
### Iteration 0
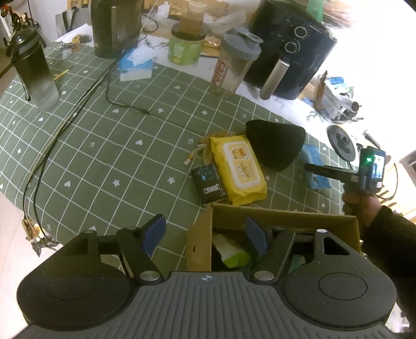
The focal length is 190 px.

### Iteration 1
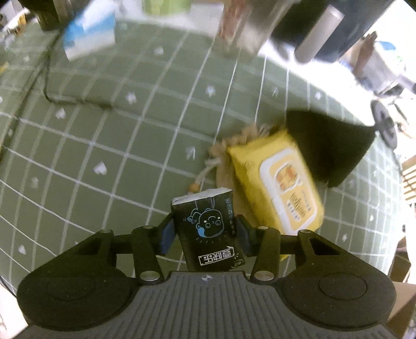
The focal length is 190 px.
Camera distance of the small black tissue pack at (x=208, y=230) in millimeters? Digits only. 126
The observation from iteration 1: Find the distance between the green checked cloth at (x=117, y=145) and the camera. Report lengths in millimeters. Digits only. 211
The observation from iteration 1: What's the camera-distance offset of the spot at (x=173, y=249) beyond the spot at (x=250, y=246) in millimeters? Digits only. 104
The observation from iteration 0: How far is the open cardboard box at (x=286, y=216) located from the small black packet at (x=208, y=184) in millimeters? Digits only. 166
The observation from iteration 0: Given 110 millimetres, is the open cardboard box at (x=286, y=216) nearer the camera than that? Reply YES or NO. NO
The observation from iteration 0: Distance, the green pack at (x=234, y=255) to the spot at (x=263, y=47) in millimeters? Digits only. 493
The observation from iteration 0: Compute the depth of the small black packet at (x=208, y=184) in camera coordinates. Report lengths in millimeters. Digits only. 356
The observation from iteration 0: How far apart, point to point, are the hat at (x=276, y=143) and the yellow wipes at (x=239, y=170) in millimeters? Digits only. 100
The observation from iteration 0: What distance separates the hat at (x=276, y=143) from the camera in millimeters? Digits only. 382
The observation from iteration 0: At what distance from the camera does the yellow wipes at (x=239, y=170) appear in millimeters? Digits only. 365
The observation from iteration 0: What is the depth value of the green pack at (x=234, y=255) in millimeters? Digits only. 242
